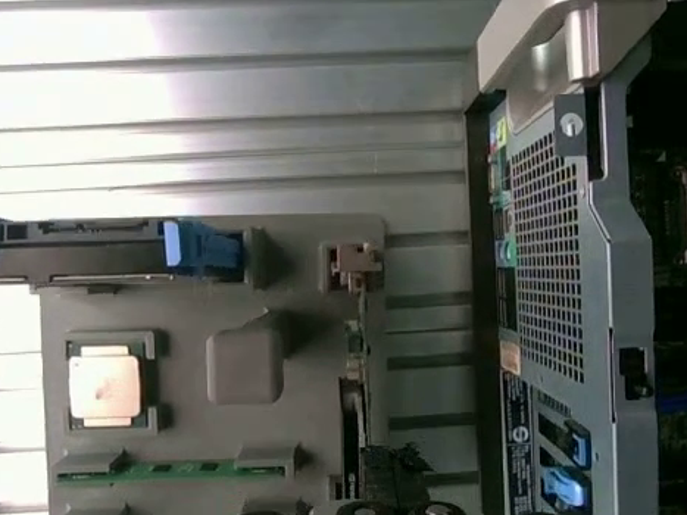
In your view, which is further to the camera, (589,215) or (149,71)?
(149,71)

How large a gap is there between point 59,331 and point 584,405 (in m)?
0.312

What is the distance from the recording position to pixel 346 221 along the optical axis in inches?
14.71

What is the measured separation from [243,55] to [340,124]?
76 millimetres

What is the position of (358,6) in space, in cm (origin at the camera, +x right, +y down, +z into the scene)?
(1.0, -16.2, 38.3)

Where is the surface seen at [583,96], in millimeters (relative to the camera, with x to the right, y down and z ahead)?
(94, -63, 225)

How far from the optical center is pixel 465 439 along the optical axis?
14.73 inches

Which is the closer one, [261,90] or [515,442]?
[515,442]

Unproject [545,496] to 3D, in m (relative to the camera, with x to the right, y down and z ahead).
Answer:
(0.125, 0.149, 0.347)

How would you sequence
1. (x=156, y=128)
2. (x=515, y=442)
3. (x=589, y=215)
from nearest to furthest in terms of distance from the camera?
(x=589, y=215)
(x=515, y=442)
(x=156, y=128)

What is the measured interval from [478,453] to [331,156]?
21.6 cm

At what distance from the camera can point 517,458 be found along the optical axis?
0.357 m

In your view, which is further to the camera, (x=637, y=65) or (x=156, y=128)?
(x=156, y=128)

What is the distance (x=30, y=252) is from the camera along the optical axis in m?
0.222

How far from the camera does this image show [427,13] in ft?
1.254

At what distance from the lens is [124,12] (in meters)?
0.383

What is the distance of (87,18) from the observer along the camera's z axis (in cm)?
38.3

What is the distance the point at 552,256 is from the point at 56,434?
12.55 inches

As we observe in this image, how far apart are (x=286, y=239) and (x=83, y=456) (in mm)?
185

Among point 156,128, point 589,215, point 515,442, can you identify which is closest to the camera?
point 589,215

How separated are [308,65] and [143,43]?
10.6 centimetres

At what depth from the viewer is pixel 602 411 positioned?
217mm

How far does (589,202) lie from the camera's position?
225mm
